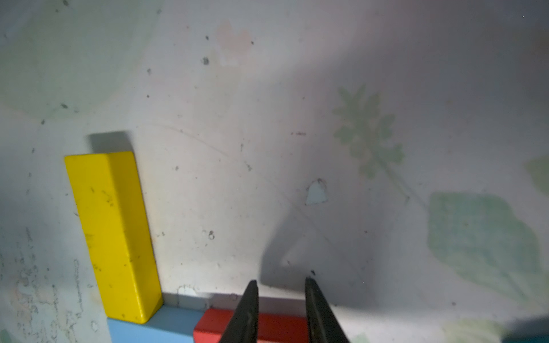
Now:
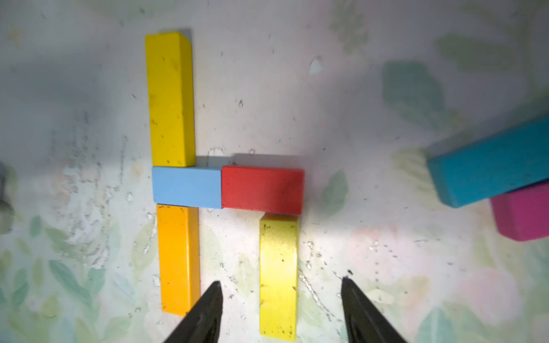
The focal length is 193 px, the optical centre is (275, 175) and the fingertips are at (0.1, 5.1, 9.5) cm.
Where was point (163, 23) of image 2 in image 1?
[94, 123]
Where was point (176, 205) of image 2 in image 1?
out of view
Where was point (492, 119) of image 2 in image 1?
out of view
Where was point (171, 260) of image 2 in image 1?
out of view
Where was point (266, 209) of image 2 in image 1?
out of view
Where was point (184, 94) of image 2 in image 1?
[128, 235]
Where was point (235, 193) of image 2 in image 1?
out of view
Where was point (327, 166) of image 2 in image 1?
[342, 327]
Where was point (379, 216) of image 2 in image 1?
out of view
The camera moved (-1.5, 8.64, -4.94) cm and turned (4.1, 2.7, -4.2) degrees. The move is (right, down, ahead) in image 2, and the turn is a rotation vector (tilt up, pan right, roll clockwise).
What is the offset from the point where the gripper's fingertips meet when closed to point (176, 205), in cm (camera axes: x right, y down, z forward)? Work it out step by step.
Match in image 1: out of view, so can't triangulate
Depth ≈ 15.7 cm
Right of the camera ≈ -8.1 cm
Down from the camera ≈ 2.2 cm
Offset = (right, down, depth) - fingertips = (-8.1, 2.2, 15.7) - (0.1, 5.1, 9.5) = (-8.2, -2.9, 6.2) cm
Is that point where the fingertips would close? no
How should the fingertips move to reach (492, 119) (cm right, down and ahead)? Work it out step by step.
Match in image 1: out of view, so can't triangulate
Depth ≈ 12.0 cm
Right of the camera ≈ 13.5 cm
Down from the camera ≈ -3.3 cm
Offset = (right, down, depth) - fingertips = (13.5, -3.3, 12.0) - (0.1, 5.1, 9.5) = (13.4, -8.4, 2.5) cm
Is that point where the fingertips would close? no
